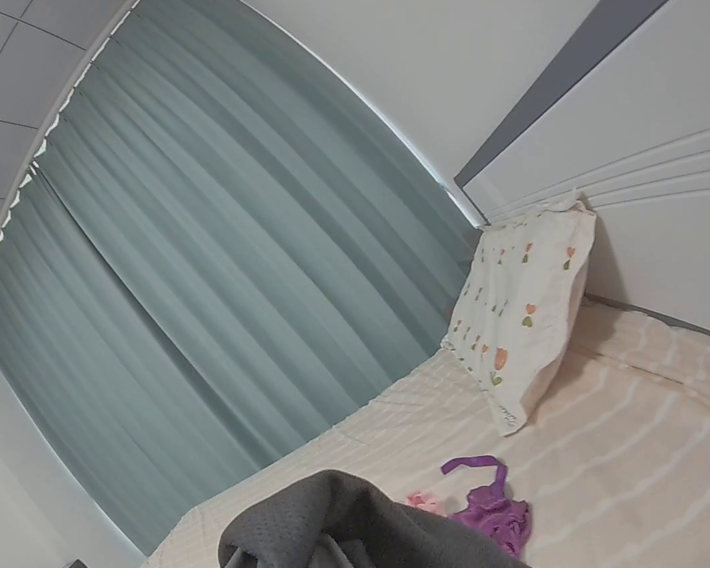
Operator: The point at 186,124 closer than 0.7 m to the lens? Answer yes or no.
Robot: No.
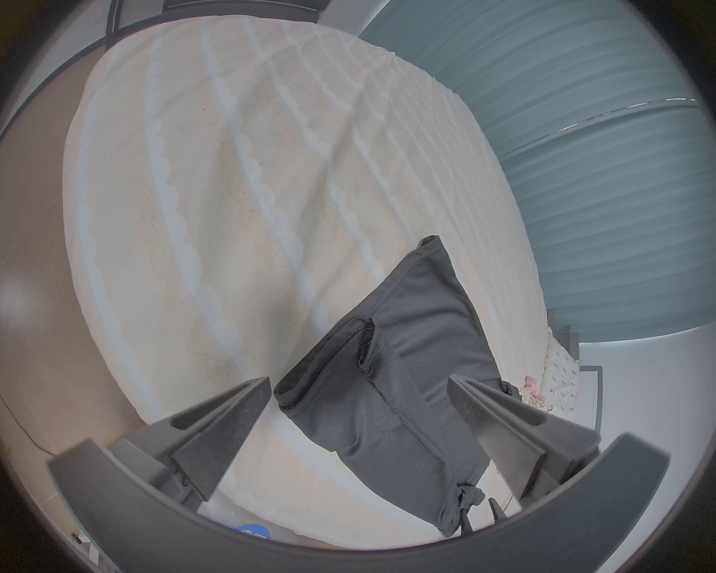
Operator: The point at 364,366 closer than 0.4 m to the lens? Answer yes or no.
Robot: Yes.
